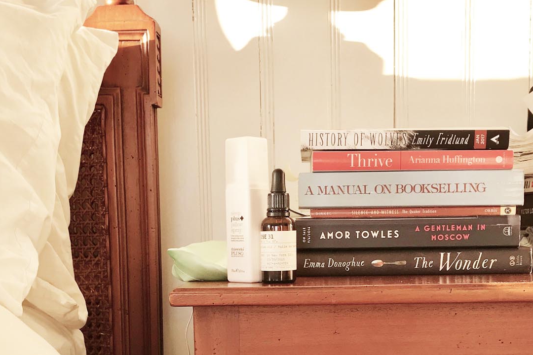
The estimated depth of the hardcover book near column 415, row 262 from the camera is 98 centimetres.
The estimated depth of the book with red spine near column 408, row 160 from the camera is 99 centimetres.
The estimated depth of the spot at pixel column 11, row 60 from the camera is 95 centimetres.
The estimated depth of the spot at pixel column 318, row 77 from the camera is 125 centimetres.
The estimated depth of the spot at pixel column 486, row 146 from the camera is 99 centimetres.
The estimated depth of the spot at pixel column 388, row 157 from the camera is 100 centimetres.
